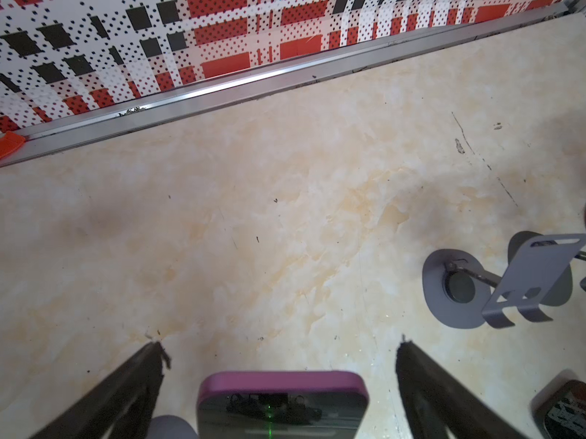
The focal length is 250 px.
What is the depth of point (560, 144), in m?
0.357
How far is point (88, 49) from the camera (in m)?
0.264
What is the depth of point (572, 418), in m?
0.250
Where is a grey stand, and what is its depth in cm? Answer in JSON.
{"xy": [460, 305], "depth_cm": 27.9}
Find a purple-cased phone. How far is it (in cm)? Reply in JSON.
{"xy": [250, 404], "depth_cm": 9.6}
